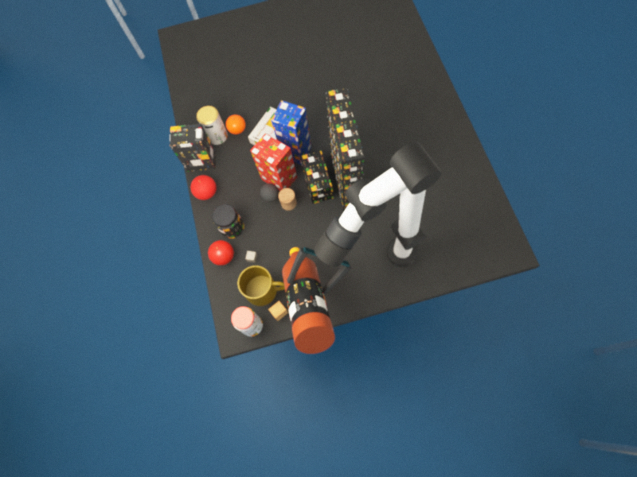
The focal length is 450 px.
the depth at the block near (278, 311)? The scene depth at the block near (278, 311) is 1.23m.
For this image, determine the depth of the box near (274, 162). The range from the camera to the box near (274, 162) is 1.24m.
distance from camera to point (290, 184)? The scene depth at point (290, 184) is 1.39m.
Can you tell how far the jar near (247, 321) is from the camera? The jar near (247, 321) has a depth from the camera of 1.14m.
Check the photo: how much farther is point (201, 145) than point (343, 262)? Seen from the camera, point (201, 145) lies further off than point (343, 262) by about 0.25m.
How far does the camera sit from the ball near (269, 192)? From the lens, the ball near (269, 192) is about 1.34m away.
